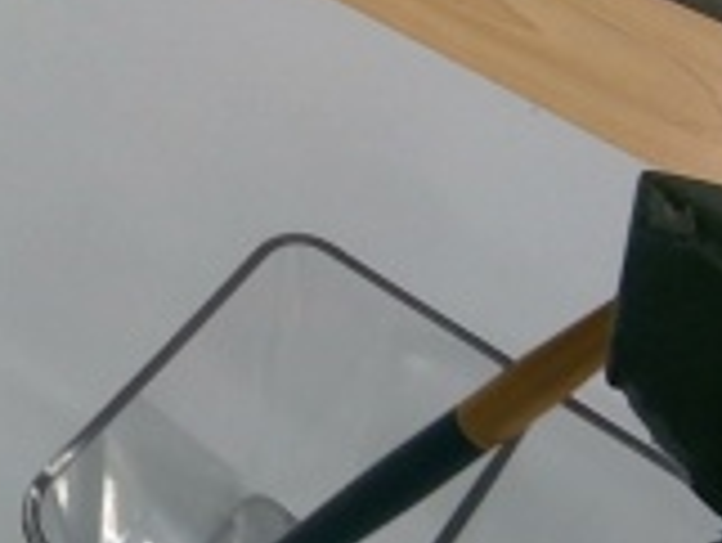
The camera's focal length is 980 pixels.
closest to cam between the spot at (585,289) and the spot at (692,231)? Use a full sentence. Answer: Of the spot at (585,289) and the spot at (692,231), the lower depth value goes to the spot at (692,231).
I wonder if the spot at (329,522) is further away from the camera than the spot at (405,65). Answer: no
depth of the spot at (446,275)
Report lengths in m. Use a full sentence. Answer: The spot at (446,275) sits 0.278 m from the camera.
The spot at (374,159): more than 0.19 m from the lens or not? Answer: yes
What's the camera's distance to the spot at (172,222)? Report lengths in m. Use a full sentence. Answer: Seen from the camera, the spot at (172,222) lies at a depth of 0.272 m.
